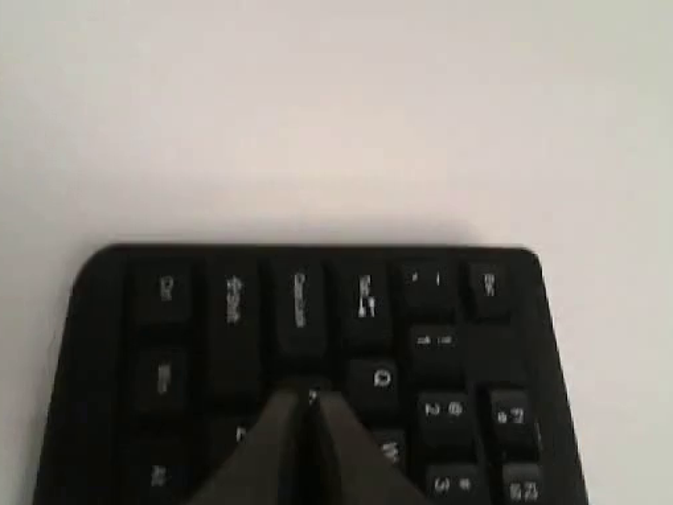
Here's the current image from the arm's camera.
| viewer distance to the keyboard at pixel (433,337) | 182 mm |
| the keyboard at pixel (433,337) lateral offset from jaws | right: 37 mm |
